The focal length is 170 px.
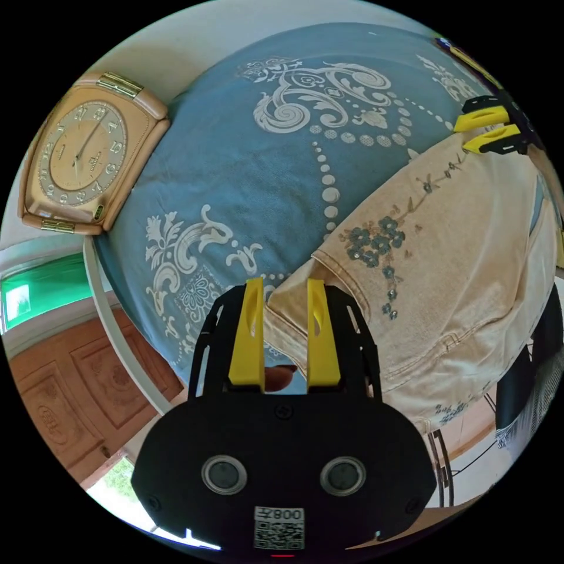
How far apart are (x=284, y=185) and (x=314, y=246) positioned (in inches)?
3.38

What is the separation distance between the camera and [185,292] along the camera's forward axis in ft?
0.84

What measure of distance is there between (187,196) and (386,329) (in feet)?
1.12

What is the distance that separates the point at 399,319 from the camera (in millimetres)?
156

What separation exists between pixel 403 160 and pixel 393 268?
146 mm

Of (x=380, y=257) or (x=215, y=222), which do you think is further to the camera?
(x=215, y=222)

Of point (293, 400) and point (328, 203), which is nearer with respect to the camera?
point (293, 400)

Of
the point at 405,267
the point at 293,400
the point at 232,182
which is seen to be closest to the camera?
the point at 293,400

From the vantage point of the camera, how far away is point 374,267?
0.521 feet

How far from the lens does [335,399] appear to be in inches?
1.96

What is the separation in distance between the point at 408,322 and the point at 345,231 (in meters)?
0.12

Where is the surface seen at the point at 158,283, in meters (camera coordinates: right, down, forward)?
(-0.248, -0.006, 0.272)

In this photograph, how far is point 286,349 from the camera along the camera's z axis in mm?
204

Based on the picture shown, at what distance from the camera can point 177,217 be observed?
23.2cm

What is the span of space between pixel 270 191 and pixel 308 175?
2.06 inches

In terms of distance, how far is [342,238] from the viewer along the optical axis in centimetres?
16.3

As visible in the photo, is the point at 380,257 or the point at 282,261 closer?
the point at 380,257

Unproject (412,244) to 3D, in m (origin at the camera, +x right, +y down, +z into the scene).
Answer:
(0.134, -0.044, 0.138)

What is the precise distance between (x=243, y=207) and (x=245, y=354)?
19.4 centimetres

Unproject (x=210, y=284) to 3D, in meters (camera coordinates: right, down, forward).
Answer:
(-0.114, -0.004, 0.241)

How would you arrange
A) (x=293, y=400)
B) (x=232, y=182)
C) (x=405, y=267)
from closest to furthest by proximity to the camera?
1. (x=293, y=400)
2. (x=405, y=267)
3. (x=232, y=182)

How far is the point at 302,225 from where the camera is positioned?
0.19 meters

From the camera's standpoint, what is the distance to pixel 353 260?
162mm
